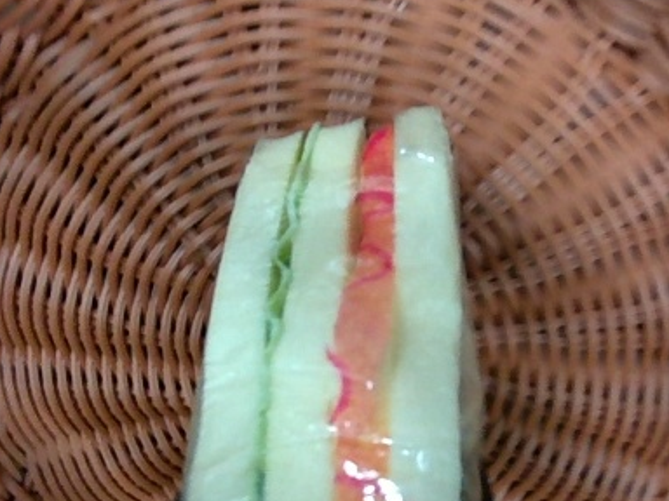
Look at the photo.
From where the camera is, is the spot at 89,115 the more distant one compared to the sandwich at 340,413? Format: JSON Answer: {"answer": true}
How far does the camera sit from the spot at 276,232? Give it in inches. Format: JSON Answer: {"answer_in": 5.2}
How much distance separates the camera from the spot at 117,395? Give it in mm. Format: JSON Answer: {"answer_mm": 207}
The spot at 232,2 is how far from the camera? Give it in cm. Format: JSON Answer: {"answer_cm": 17.5}
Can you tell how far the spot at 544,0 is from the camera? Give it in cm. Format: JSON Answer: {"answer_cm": 16.0}
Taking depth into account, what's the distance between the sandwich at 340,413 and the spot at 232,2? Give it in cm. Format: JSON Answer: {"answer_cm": 11.4}
